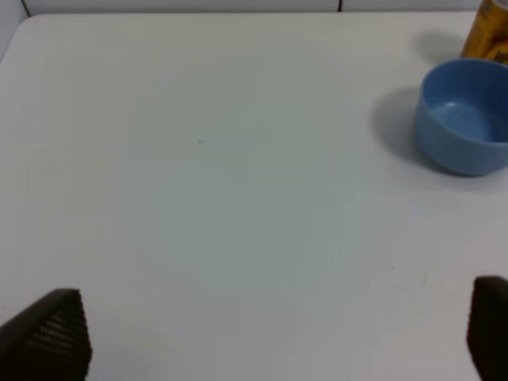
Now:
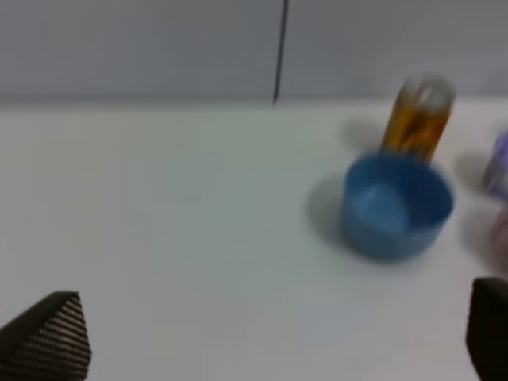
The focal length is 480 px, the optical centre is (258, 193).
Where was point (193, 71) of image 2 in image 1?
out of view
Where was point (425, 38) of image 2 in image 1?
out of view
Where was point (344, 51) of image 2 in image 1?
out of view
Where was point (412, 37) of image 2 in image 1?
out of view
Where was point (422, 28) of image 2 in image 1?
out of view
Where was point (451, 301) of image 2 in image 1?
out of view
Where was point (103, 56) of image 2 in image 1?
out of view
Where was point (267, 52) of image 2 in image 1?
out of view
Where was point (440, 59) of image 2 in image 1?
out of view
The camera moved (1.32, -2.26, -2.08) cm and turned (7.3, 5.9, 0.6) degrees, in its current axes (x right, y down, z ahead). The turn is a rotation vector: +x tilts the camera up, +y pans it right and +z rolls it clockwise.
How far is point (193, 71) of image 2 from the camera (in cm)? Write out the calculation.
Match in image 1: out of view, so can't triangulate
Depth ≈ 61.9 cm
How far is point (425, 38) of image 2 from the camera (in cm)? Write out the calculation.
Match in image 1: out of view, so can't triangulate
Depth ≈ 63.7 cm
